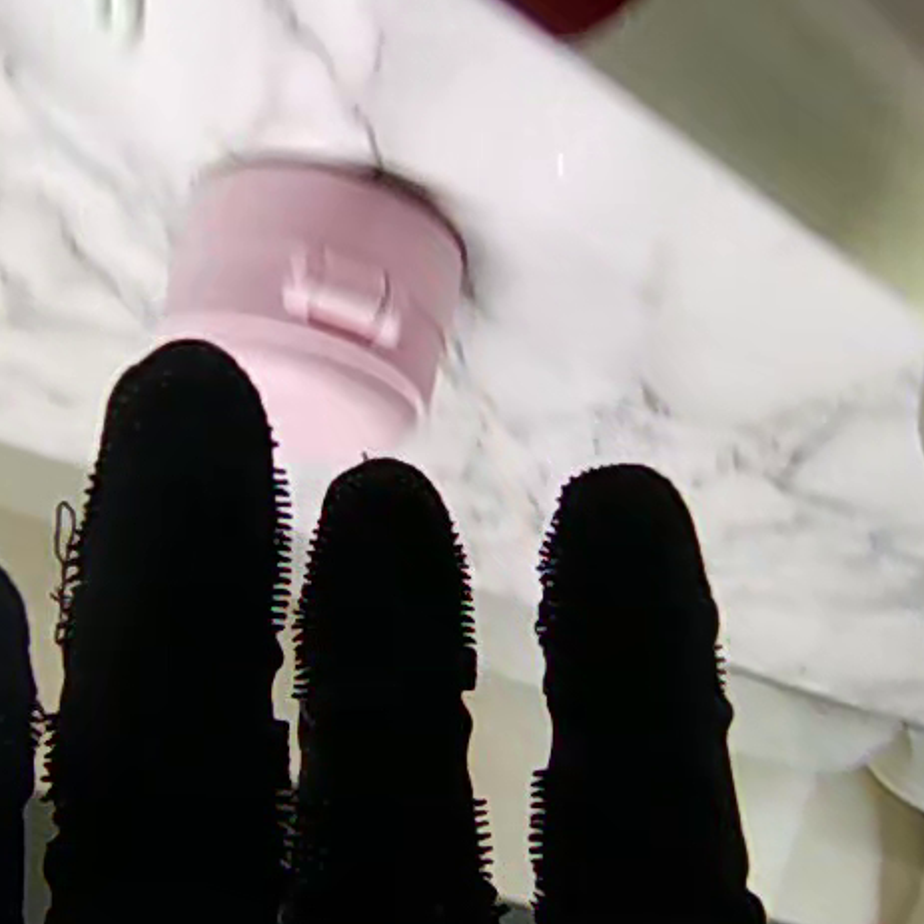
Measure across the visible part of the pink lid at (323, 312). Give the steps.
Physical span ≈ 5.9 cm
Edge pixels: (175, 269), (443, 347)
Span in the image = √((443 − 175)² + (347 − 269)²) = 279 px
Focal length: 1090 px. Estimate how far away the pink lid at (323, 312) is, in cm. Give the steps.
Depth = focal length × physical span ÷ span in the image = 1090 × 5.9 ÷ 279 = 23.1 cm
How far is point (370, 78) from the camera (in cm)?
19.6
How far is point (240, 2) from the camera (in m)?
0.184
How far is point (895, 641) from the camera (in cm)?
48.7
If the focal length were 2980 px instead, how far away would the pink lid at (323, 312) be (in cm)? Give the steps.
Depth = focal length × physical span ÷ span in the image = 2980 × 5.9 ÷ 279 = 63.0 cm
